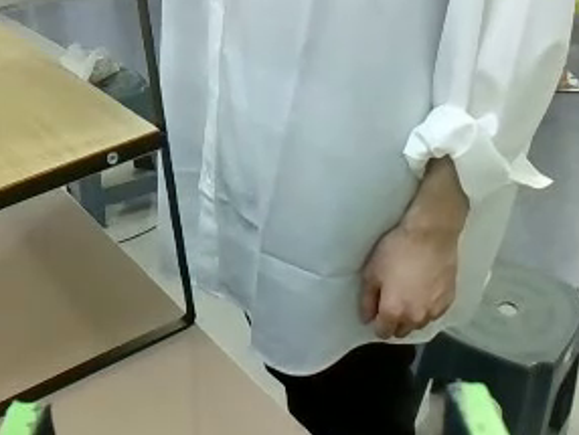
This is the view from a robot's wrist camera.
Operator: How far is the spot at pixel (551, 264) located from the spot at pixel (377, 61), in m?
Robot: 1.546 m
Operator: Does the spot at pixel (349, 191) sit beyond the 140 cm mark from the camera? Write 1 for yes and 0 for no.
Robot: 0
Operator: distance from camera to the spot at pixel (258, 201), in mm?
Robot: 705 mm
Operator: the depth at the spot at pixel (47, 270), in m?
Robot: 0.602 m
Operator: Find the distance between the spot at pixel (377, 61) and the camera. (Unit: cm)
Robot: 57.4 cm
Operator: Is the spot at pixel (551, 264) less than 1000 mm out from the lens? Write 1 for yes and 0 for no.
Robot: 0
